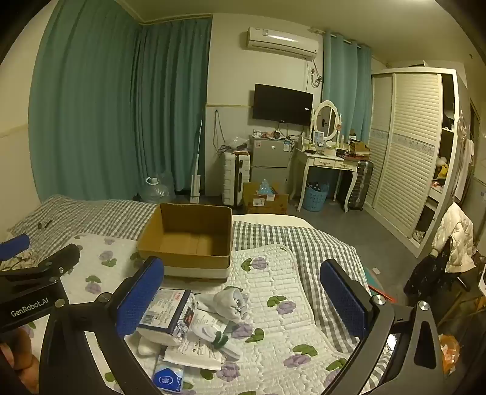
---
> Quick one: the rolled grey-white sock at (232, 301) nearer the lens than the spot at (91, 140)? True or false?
true
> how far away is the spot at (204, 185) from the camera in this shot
Somewhere near 94.0 inches.
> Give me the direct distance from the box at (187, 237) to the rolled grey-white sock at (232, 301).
It's about 11.5 inches.
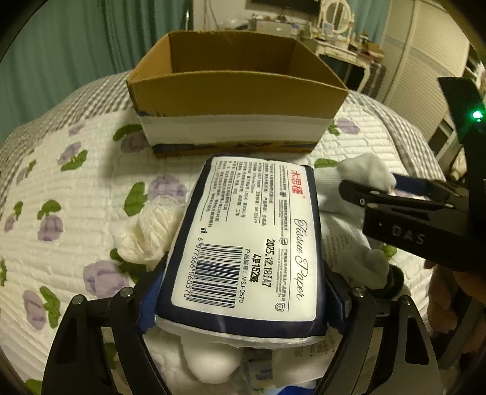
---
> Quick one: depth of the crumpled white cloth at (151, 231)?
Around 4.5 inches.
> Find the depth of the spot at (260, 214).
I'd estimate 3.9 inches.
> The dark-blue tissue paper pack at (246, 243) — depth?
Its depth is about 3.5 inches.
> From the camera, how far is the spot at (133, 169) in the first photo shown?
Maybe 80.9 inches.
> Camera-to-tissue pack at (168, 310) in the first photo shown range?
Roughly 10.7 inches from the viewpoint.
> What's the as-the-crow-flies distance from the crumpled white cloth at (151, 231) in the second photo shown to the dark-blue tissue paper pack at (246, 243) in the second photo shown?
The distance is about 2.6 inches.
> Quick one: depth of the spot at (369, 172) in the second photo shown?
Roughly 5.3 inches.
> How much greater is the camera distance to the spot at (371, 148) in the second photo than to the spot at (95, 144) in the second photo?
My estimate is 2.0 inches.
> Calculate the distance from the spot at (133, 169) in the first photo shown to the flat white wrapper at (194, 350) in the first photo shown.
About 91.9 inches, straight-line.
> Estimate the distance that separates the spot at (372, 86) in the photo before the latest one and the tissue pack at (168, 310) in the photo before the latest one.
It's about 125.5 inches.
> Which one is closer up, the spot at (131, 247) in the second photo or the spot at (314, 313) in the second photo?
The nearer one is the spot at (314, 313) in the second photo.
